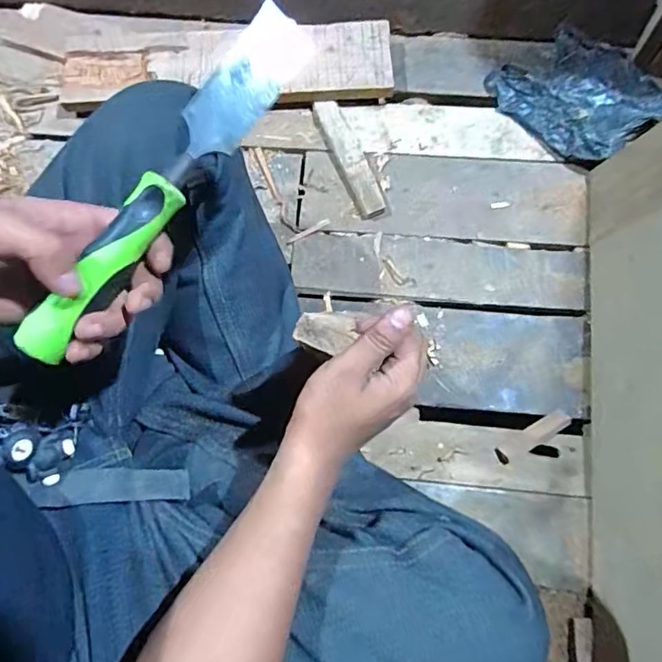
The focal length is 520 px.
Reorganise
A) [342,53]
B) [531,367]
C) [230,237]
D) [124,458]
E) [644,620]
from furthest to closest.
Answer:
1. [342,53]
2. [531,367]
3. [644,620]
4. [230,237]
5. [124,458]

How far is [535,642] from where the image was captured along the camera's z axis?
0.350 m

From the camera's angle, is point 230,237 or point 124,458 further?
point 230,237

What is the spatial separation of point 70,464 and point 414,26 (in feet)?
2.498

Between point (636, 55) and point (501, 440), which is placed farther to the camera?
point (636, 55)

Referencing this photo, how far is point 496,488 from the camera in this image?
0.616 metres

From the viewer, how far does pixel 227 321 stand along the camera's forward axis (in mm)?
508

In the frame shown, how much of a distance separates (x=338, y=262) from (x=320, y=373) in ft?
1.202

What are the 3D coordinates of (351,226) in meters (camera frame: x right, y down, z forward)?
(0.028, -0.144, 0.709)

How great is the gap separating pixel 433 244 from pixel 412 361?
0.379 metres

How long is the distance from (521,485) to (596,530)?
8.9cm

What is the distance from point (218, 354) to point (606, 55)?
715 millimetres

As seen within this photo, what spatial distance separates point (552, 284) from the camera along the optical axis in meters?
0.684

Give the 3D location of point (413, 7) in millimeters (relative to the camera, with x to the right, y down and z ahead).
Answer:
(123, -481, 753)

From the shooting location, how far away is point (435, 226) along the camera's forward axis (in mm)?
708

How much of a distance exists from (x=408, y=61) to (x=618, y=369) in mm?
531

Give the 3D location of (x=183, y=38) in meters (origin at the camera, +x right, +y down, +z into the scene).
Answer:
(-0.216, -0.428, 0.737)

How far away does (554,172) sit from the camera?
73.0cm

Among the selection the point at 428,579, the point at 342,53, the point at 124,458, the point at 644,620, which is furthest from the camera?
the point at 342,53

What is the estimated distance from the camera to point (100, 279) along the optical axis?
11.72 inches

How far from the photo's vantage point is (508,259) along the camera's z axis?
2.282 ft

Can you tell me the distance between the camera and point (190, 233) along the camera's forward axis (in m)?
0.468

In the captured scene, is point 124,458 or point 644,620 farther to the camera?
point 644,620
